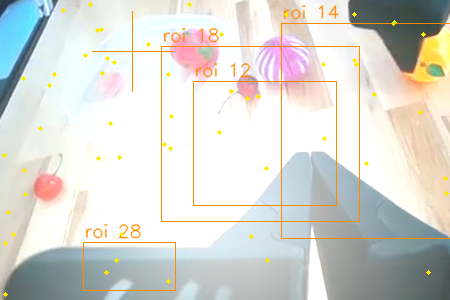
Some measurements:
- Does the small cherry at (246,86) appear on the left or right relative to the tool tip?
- Left
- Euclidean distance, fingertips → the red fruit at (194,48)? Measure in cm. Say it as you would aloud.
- Thirty-four centimetres
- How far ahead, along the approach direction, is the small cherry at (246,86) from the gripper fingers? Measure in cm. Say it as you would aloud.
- Twenty-nine centimetres
